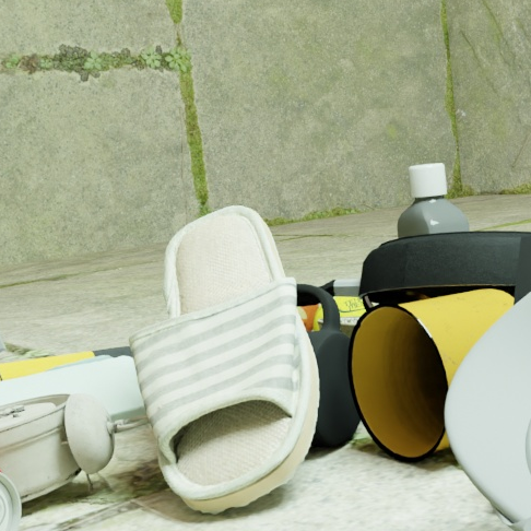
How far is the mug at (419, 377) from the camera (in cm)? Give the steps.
Endpoints: (429, 297), (429, 456)
Physical size ≈ 10.4 cm
Apparent size = 456 - 297 = 159 px
Focal length ≈ 1000 px
Distance = focal length × physical size / apparent size = 1000 × 10.4 / 159 = 65.4 cm
